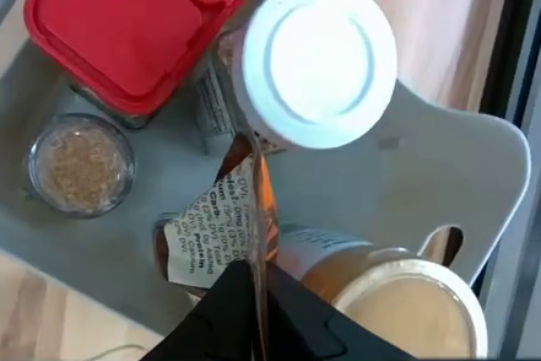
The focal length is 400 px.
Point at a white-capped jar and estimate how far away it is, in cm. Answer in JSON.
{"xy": [314, 64], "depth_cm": 10.5}
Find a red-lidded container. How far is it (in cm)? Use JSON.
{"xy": [129, 43], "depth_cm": 11.7}
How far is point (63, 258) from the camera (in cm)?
13.3
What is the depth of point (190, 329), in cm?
6.8
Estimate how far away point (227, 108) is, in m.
0.132
